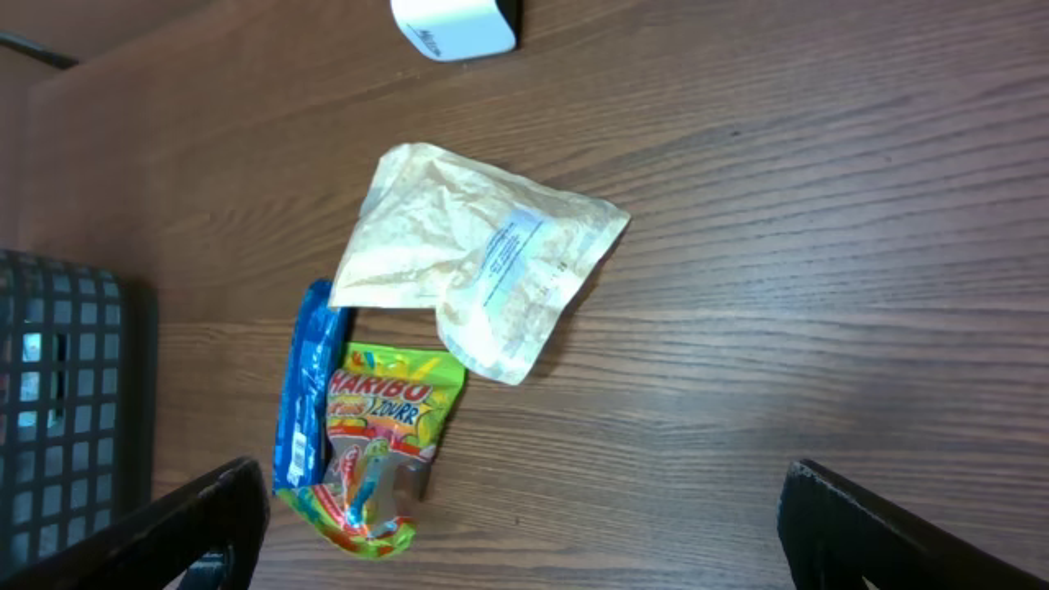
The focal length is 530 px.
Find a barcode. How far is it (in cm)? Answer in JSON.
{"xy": [297, 467], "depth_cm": 46.3}
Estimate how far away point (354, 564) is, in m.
0.457
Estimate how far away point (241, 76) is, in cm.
58.5
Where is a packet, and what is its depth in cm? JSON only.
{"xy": [479, 245], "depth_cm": 37.5}
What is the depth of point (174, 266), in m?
0.612
